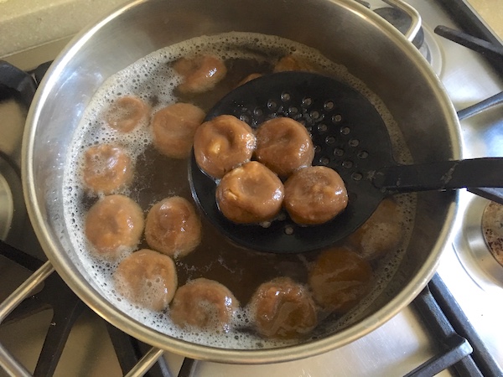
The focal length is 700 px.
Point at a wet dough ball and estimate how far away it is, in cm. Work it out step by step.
Location: (204, 306)
Opposite edges: (171, 303), (236, 308)
Span in the image = √((236 - 171)² + (308 - 303)²) = 65 px
Actual span ≈ 4.1 cm
Depth = focal length × actual span / span in the image = 700 × 4.1 / 65 = 44.2 cm
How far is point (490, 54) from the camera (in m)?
0.509
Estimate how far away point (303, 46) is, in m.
0.516
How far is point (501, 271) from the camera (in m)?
0.459
